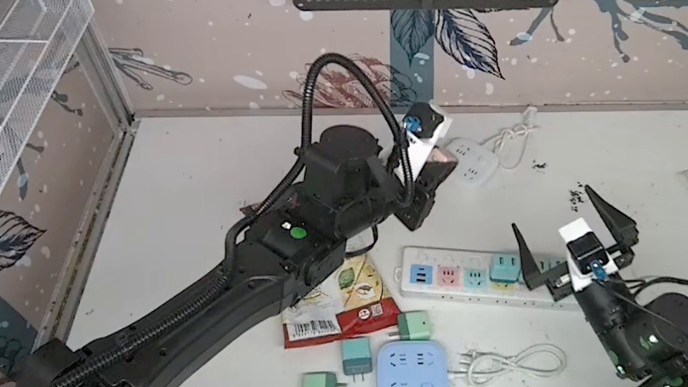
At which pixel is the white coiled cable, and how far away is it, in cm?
(539, 356), 90.5 cm
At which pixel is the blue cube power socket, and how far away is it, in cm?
(412, 378), 89.1 cm
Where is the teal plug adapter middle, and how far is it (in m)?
(356, 353), 0.901 m
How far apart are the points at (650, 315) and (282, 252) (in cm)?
35.7
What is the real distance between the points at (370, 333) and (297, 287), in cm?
37.5
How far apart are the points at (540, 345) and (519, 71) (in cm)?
54.2
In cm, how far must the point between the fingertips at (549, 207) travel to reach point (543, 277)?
9.8
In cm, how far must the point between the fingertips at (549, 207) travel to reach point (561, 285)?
10.2
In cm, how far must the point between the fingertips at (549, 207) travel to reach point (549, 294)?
11.0
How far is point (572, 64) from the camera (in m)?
1.203
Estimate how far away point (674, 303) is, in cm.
60.5
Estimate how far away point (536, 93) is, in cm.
125.7
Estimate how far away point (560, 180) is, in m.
1.119
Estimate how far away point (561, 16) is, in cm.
112.2
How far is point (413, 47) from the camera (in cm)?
117.7
